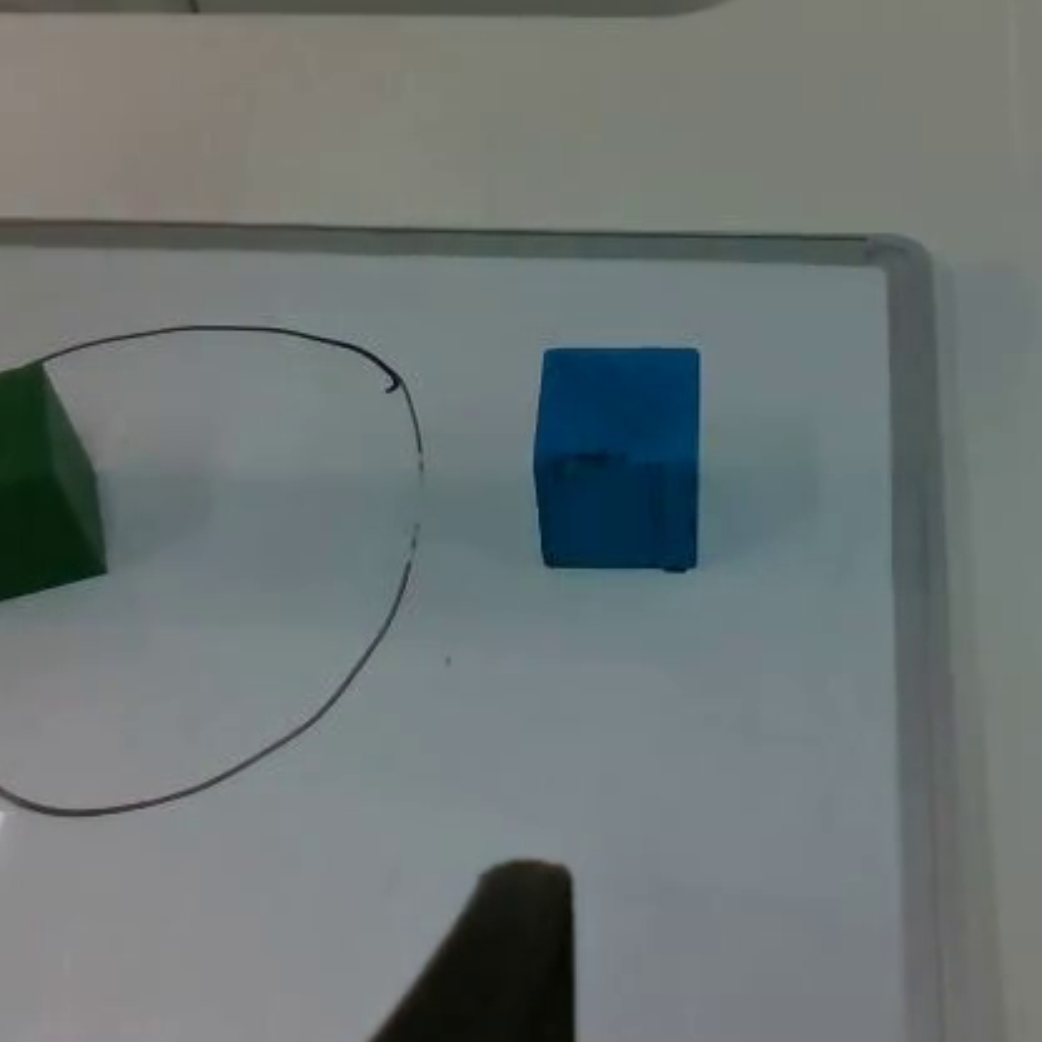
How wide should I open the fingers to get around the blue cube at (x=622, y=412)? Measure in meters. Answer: About 0.05 meters across.
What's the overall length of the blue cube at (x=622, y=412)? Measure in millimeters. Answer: I'd say 68 millimeters.
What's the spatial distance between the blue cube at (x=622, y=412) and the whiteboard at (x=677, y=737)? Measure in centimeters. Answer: Roughly 10 centimeters in a straight line.
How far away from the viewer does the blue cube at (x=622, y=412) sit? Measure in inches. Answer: 18 inches.
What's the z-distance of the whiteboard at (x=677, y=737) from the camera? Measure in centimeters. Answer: Its depth is about 44 centimeters.
